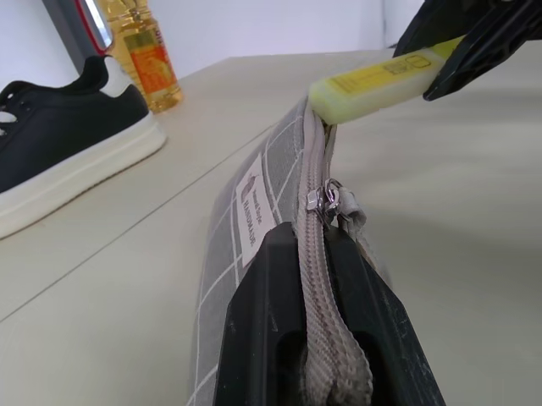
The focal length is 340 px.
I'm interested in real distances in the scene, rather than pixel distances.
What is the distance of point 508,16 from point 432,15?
0.124ft

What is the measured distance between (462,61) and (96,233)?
274mm

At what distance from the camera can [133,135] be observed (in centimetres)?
36.1

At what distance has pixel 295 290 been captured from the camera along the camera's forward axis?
0.213 feet

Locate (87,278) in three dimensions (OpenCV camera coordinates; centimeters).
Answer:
(-12.4, 5.1, 22.7)

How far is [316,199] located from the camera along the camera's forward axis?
8.0 cm

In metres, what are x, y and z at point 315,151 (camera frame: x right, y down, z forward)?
(0.013, -0.016, 0.101)

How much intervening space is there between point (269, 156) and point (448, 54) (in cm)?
11.1

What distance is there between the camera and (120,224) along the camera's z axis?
27.6 cm

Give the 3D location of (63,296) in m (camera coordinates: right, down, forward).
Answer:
(-0.135, 0.060, 0.217)

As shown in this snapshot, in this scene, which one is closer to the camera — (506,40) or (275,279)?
(275,279)

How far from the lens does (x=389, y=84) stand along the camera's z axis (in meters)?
0.151

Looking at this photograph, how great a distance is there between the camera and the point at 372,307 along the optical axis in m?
0.061

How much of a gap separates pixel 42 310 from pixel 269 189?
7.10 inches

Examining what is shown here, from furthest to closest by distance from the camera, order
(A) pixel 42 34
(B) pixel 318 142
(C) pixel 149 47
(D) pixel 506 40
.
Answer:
(A) pixel 42 34 → (C) pixel 149 47 → (D) pixel 506 40 → (B) pixel 318 142

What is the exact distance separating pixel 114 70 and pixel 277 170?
30.0 cm

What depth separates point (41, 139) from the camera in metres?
0.301

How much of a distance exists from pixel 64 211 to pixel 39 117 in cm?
8.8

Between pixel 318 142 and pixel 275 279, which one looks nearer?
pixel 275 279

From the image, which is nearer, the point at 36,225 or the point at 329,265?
the point at 329,265

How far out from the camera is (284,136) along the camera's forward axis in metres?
0.138

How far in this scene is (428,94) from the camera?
162 millimetres

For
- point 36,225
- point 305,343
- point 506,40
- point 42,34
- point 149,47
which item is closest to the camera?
point 305,343
